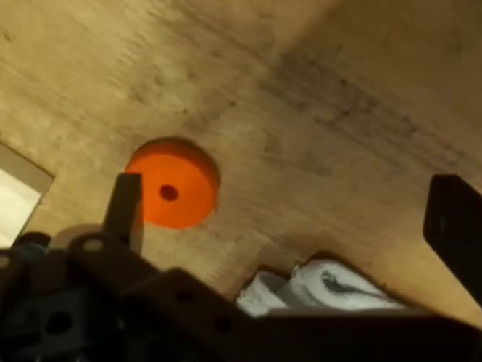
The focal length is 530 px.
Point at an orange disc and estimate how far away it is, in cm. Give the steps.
Location: (175, 167)
Edge pixels: (160, 140), (192, 225)
Size in the image = √((192 - 160)² + (225 - 140)²) = 91 px
Physical size ≈ 3.7 cm
Distance from the camera = focal length × physical size / size in the image = 530 × 3.7 / 91 = 21.5 cm
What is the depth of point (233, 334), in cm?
8.2
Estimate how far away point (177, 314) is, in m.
0.087
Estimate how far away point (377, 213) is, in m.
0.203
